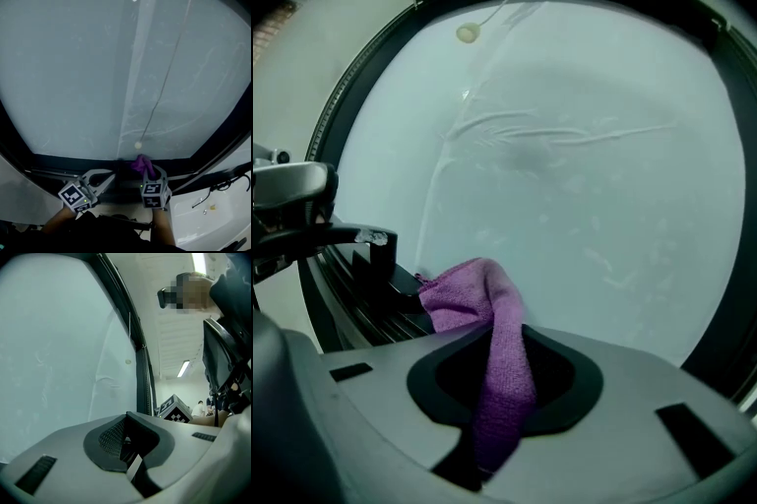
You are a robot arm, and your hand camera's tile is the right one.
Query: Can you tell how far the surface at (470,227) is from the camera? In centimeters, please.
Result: 14.7cm
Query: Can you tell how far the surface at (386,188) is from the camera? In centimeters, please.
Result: 17.8cm
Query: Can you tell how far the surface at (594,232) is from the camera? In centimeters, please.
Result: 11.6cm
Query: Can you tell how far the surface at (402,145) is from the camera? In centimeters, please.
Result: 16.2cm
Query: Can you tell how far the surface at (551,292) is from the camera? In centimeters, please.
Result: 13.4cm
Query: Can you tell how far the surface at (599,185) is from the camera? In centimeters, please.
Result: 10.8cm
